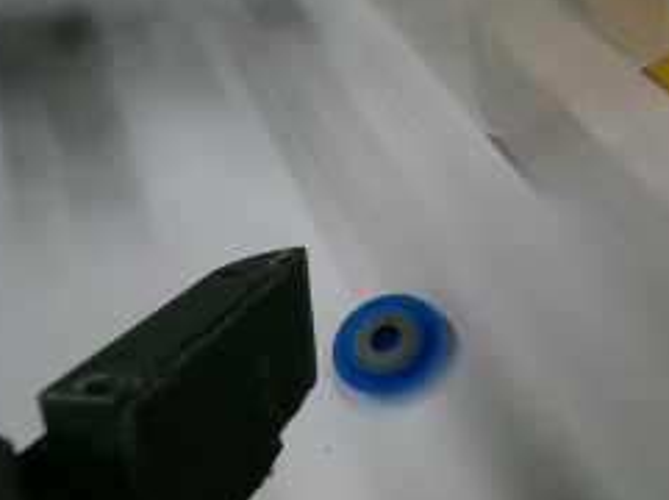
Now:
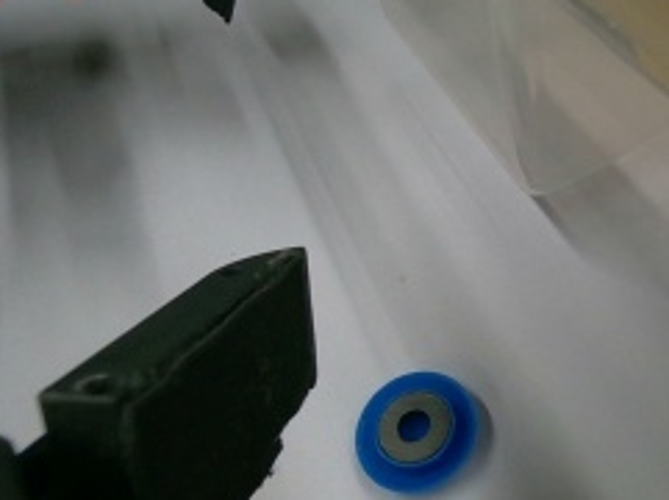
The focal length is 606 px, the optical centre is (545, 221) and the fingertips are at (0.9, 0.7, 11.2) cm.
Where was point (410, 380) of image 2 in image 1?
[382, 301]
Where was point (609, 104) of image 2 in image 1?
[557, 49]
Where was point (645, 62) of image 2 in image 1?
[597, 21]
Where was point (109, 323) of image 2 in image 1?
[109, 284]
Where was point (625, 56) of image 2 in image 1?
[580, 18]
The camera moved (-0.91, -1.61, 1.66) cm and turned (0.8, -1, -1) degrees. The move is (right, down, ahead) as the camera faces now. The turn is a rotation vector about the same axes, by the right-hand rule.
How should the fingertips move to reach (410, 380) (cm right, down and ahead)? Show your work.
Same point in image 1: (382, 301)
Lens distortion: small
Corrected for the turn = (382, 301) rotated by (-0.8, 1, 1) degrees = (392, 306)
Parallax in y = 306 - 380 = -74 px
Pixels from centre = 306 - 221 = 85 px
Depth = (focal length * move down - pixels from centre * move ahead) / parallax = (606 * (-1.61) - 85 * 1.66) / (-74) = (-975.66 - 141.1) / (-74) = -1116.76 / (-74) = 15.1 cm
Right of the camera = (x - centre x) * depth / focal length = (410 - 545) * 15.1 / 606 = -3.4 cm
Down from the camera = (y - centre y) * depth / focal length = (380 - 221) * 15.1 / 606 = 4.0 cm
Offset = (right, down, depth) - fingertips = (-3.4, 4.0, 15.1) - (0.9, 0.7, 11.2) = (-4.3, 3.3, 3.9) cm
Between the fingers? no
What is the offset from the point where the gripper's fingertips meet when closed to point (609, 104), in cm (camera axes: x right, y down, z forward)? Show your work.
Same point in image 1: (557, 49)
Lens distortion: small
Corrected for the turn = (557, 49) rotated by (-0.8, 1, 1) degrees = (570, 58)
Parallax in y = 58 - 104 = -46 px
Pixels from centre = 58 - 221 = -163 px
Depth = (focal length * move down - pixels from centre * move ahead) / parallax = (606 * (-1.61) - (-163) * 1.66) / (-46) = (-975.66 - (-270.58)) / (-46) = -705.08 / (-46) = 15.3 cm
Right of the camera = (x - centre x) * depth / focal length = (609 - 545) * 15.3 / 606 = 1.6 cm
Down from the camera = (y - centre y) * depth / focal length = (104 - 221) * 15.3 / 606 = -3.0 cm
Offset = (right, down, depth) - fingertips = (1.6, -3.0, 15.3) - (0.9, 0.7, 11.2) = (0.7, -3.7, 4.1) cm
Between the fingers? no
